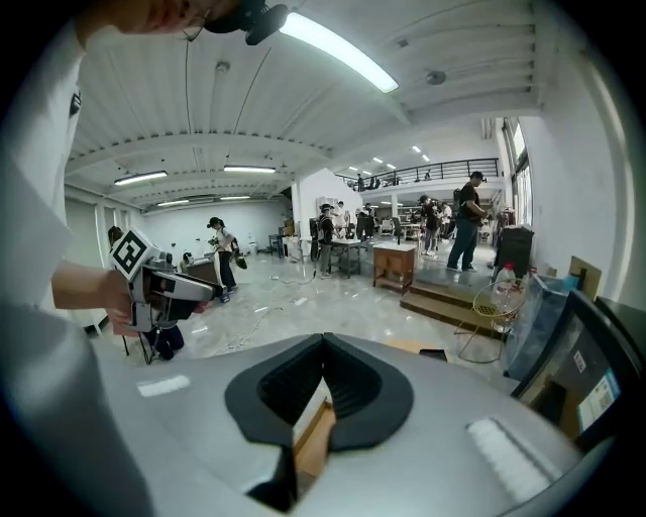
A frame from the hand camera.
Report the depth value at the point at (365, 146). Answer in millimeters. 2453 millimeters.
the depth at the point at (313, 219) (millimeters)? 4776 millimeters.
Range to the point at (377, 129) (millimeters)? 2099 millimeters.
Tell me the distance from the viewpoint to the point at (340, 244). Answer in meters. 3.123 meters.
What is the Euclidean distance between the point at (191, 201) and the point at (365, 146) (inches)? 239.3 inches.
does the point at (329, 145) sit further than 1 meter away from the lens Yes.
